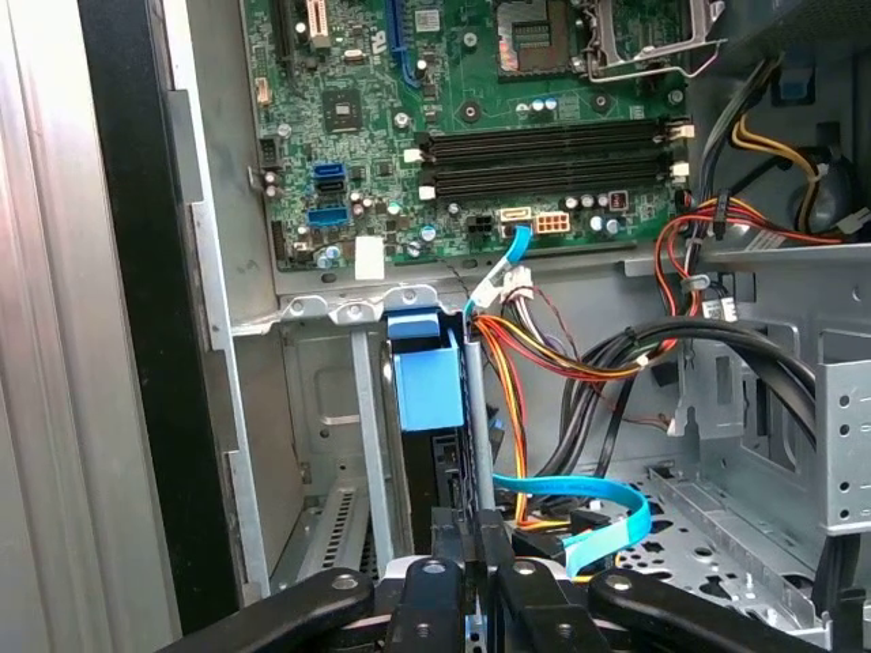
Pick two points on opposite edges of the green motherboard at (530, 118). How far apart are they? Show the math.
True size ≈ 24.7 cm
Edges: (259, 136), (683, 108)
Size in the image = √((683 − 259)² + (136 − 108)²) = 425 px
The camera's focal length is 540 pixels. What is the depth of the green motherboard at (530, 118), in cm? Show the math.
Depth = focal length × true size / size in the image = 540 × 24.7 / 425 = 31.4 cm
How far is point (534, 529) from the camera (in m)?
0.28
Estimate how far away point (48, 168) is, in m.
0.32
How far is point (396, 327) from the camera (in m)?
0.17
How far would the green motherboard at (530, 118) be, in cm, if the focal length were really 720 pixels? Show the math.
Depth = focal length × true size / size in the image = 720 × 24.7 / 425 = 41.8 cm
